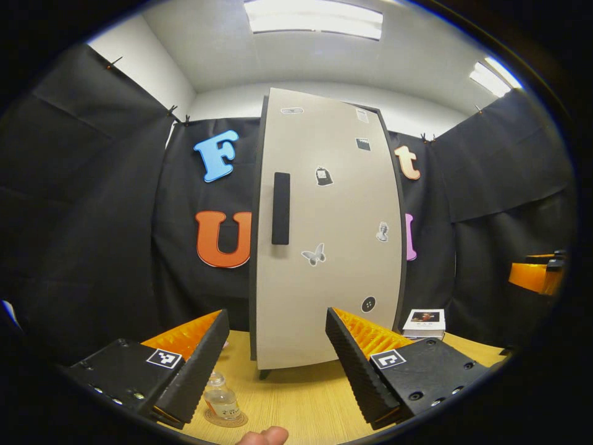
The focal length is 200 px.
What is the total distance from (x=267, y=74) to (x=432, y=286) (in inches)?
97.98

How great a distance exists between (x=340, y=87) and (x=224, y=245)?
1.98 m

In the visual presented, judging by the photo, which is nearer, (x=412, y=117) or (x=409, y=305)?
(x=409, y=305)

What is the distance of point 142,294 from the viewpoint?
67.0cm

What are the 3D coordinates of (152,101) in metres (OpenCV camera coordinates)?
(-0.773, -0.768, 0.661)

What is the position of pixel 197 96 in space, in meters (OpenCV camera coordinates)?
(-1.055, -1.602, 1.559)

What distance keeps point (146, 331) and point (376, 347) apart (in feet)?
3.57

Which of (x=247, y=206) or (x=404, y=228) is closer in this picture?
(x=404, y=228)

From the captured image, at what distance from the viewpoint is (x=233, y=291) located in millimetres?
780

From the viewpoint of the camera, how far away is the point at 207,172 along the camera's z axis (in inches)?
35.99

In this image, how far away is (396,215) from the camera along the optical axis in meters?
0.47

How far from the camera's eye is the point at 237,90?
1.56 m

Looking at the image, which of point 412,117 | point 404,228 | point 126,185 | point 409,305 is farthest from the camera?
point 412,117

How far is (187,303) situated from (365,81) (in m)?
2.59

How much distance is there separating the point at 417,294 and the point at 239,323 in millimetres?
948

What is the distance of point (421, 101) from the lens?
1485 mm

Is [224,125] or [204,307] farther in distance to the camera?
[224,125]

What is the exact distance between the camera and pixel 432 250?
94.0cm

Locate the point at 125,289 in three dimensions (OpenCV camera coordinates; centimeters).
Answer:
(-74.9, 34.0, 58.1)

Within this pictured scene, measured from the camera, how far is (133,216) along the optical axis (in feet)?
2.22

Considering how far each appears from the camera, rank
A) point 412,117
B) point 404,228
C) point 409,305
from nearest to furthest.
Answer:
point 404,228 < point 409,305 < point 412,117

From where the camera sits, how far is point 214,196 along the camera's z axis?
2.904 feet

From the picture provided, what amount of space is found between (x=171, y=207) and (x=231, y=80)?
178.8 cm
